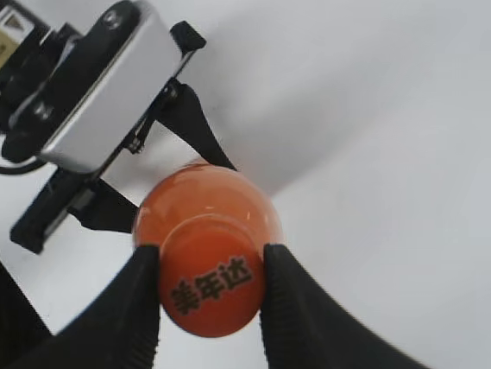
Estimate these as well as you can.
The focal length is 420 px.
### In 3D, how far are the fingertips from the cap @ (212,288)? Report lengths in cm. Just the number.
1.0

